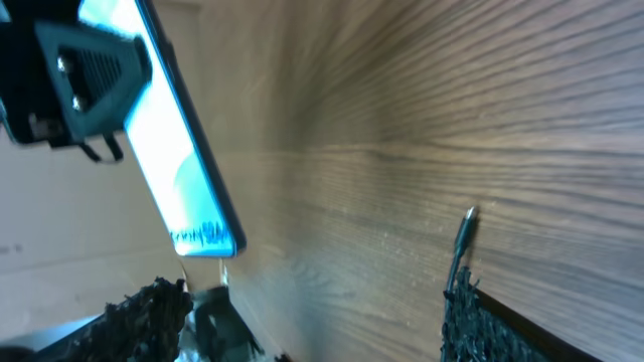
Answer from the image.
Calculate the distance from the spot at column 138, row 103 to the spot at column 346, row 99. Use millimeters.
approx. 204mm
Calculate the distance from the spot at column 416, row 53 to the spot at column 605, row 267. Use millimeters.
approx. 176mm
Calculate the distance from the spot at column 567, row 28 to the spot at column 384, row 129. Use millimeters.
approx. 144mm
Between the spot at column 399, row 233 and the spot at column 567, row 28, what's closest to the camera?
the spot at column 567, row 28
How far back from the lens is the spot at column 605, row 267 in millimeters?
approx. 159mm
